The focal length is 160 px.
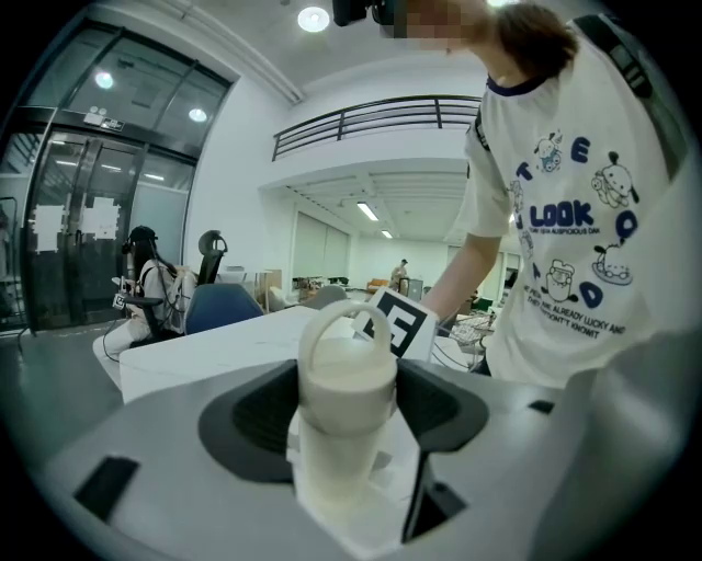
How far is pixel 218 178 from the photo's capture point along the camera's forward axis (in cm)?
201.6

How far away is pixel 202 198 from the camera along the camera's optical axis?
1.879 metres

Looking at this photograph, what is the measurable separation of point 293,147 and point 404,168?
2.200 m

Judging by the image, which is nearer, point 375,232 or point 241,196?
point 241,196

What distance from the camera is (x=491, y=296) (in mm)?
3990

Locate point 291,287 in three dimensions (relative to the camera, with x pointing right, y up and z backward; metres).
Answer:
(-1.388, -0.189, -3.882)

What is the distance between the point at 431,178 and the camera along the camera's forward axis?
7.614 ft

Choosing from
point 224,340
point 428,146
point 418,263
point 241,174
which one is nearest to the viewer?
point 224,340

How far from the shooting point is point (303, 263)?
169.36 inches

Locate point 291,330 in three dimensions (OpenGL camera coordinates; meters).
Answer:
(-0.182, -0.162, -0.499)

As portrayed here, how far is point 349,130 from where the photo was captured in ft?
6.952

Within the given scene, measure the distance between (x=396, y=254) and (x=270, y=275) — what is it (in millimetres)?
4035

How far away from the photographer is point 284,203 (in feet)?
11.081

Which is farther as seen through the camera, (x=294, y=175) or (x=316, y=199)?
(x=316, y=199)

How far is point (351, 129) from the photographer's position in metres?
2.111

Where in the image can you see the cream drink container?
(347, 379)

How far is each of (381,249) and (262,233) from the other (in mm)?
3928

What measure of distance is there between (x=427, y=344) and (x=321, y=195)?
421.2cm
